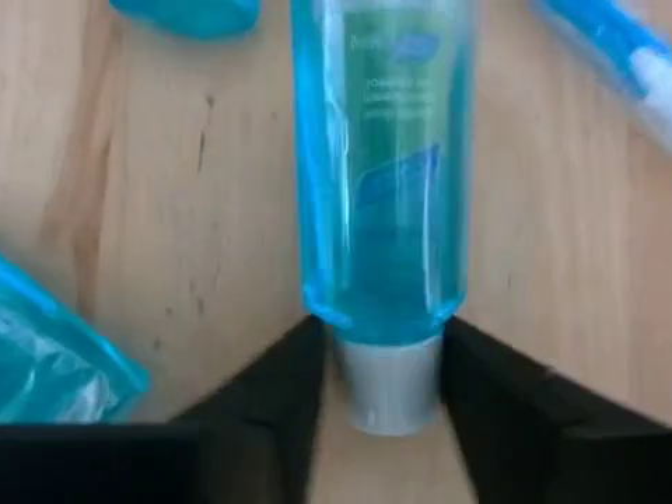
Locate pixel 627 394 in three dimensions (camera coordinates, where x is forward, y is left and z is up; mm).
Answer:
(117, -77, -37)

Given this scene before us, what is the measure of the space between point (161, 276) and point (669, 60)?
5.56 inches

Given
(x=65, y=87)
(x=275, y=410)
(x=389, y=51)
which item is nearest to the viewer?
(x=275, y=410)

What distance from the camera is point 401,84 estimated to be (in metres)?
0.08

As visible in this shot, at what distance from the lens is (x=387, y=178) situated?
0.09 meters

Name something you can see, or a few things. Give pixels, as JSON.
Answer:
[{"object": "clear blue tube", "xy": [378, 168]}]

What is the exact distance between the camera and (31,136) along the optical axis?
10.7 centimetres

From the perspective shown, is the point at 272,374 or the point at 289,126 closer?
the point at 272,374

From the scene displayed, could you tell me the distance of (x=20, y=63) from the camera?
0.11 meters

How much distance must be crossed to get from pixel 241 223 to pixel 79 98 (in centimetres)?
5.0

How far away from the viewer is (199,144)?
112 millimetres

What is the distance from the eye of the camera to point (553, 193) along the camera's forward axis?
0.12 m

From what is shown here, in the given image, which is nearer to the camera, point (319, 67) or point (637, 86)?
point (319, 67)

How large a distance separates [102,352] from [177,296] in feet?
0.07

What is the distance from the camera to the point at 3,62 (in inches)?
4.26

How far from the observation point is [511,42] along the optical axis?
0.407ft

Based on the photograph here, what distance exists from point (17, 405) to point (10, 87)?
7.4cm

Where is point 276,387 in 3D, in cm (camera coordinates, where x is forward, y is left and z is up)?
(6.8, 0.9, -2.0)
